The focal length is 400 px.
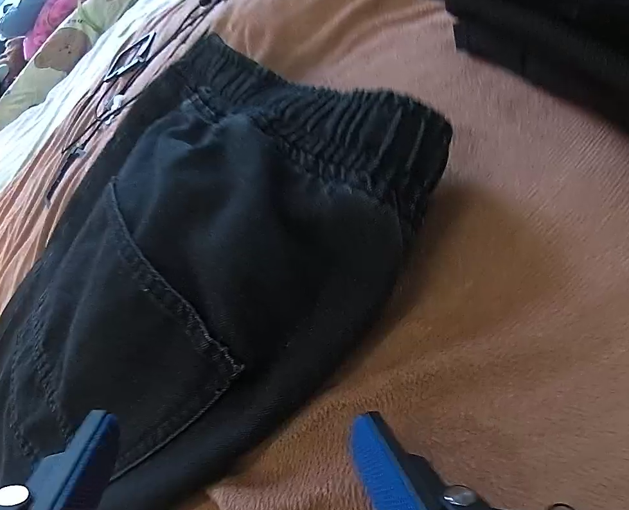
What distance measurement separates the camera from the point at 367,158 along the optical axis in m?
0.15

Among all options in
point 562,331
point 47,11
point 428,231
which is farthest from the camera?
point 47,11

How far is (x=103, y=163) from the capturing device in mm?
294

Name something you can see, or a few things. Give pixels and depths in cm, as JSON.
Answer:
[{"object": "bed", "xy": [561, 331], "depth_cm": 11.9}, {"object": "pants", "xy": [212, 240], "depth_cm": 16.6}]

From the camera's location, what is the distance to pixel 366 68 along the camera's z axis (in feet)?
0.80

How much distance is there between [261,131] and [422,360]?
0.404 ft

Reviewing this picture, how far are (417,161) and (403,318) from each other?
0.06m

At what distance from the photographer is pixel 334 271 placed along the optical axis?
153mm

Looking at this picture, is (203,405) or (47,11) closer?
(203,405)

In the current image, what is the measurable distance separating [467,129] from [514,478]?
155mm

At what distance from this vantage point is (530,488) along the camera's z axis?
9.7cm

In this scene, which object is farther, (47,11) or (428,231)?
(47,11)

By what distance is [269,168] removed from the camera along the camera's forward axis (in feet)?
0.55

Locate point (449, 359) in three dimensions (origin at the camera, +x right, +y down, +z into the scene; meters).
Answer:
(0.050, 0.036, 0.134)

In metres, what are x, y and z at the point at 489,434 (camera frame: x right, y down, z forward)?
(0.061, 0.056, 0.113)

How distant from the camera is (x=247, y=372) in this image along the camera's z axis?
15.1cm

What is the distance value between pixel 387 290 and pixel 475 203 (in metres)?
0.06

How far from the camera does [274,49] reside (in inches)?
11.86
